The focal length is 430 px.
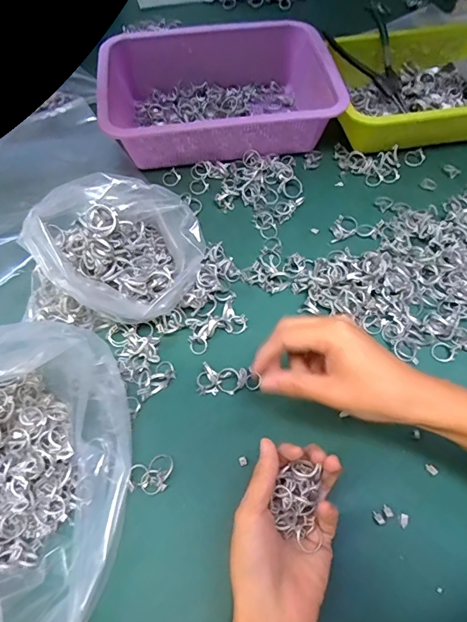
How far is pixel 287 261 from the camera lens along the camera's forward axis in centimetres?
47.6

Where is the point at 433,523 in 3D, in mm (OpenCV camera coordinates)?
(159, 169, 339)

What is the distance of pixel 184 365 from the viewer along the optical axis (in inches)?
16.43

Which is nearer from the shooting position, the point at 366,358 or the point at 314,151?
the point at 366,358

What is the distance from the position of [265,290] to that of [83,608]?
314 mm

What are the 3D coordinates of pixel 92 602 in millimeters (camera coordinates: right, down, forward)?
(-93, 192, 280)

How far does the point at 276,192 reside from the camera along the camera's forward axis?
0.540 meters

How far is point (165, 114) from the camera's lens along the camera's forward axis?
0.615 metres

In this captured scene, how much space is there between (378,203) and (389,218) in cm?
3.2

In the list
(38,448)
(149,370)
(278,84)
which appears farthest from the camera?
(278,84)

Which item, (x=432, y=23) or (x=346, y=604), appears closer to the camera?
(x=346, y=604)

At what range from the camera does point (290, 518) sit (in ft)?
0.993

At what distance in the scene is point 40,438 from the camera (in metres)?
0.332

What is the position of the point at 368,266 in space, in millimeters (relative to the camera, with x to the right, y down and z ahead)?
(147, -48, 463)

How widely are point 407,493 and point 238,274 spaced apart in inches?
10.39

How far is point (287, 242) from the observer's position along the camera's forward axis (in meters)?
0.495

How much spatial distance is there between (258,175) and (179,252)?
181 mm

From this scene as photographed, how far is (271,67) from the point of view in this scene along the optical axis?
661 mm

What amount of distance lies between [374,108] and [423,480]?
53.1 cm

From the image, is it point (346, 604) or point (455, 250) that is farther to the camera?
point (455, 250)

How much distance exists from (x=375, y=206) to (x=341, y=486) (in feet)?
1.107

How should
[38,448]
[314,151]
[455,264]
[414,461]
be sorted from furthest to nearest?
[314,151] → [455,264] → [414,461] → [38,448]

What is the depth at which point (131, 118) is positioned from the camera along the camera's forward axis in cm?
61.0
